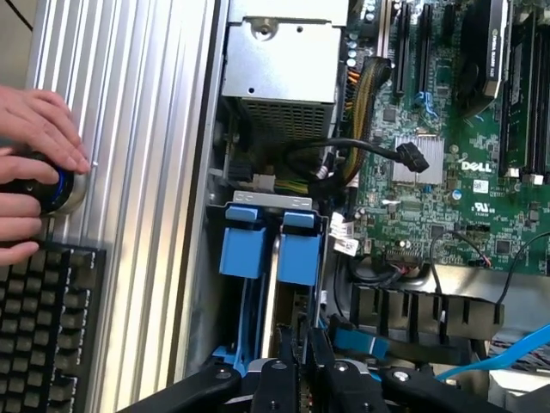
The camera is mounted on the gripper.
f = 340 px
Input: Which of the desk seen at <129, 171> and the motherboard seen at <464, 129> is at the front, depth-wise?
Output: The motherboard is closer.
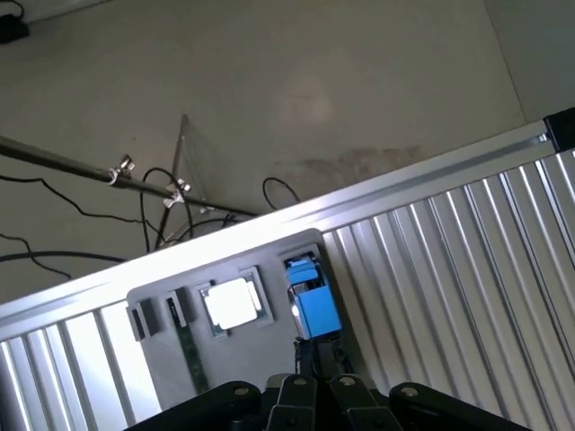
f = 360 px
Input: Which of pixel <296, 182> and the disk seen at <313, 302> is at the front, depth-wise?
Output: The disk seen at <313, 302> is closer.
